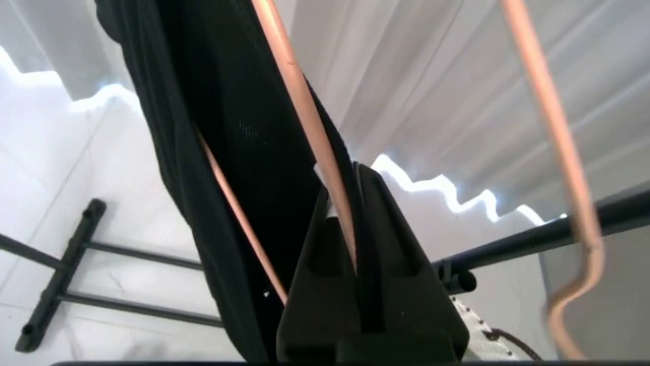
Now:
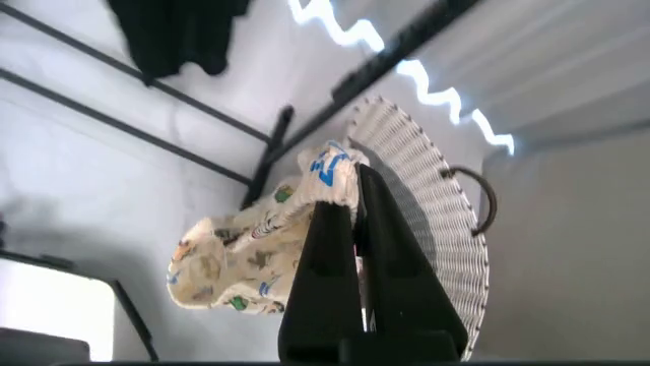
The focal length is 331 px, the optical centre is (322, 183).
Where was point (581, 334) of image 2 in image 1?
out of view
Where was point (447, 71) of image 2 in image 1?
[473, 180]
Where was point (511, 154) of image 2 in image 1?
hidden
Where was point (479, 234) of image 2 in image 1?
out of view
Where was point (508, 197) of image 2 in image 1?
[578, 288]
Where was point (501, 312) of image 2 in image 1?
out of view
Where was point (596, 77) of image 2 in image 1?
[633, 167]
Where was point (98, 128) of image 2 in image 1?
[168, 332]
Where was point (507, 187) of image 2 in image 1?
[573, 276]
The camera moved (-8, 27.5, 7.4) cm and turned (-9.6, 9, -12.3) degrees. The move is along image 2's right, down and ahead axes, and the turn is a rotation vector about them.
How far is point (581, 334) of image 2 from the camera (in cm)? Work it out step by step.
Match in image 1: out of view, so can't triangulate
Depth by eye ~ 92.4 cm
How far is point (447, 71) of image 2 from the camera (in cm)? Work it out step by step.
Match in image 1: (473, 180)
Lens distortion: small
Without the rotation = (473, 180) rotated by (9.6, -9, 12.3) degrees = (418, 152)
Parallax in y = 152 - 71 = 81 px
Pixels from centre = 152 - 183 = -31 px
Depth = (focal length * move down - pixels from centre * move ahead) / parallax = (331 * 27.5 - (-31) * 7.4) / 81 = (9102.5 - (-229.4)) / 81 = 9331.9 / 81 = 115.2 cm
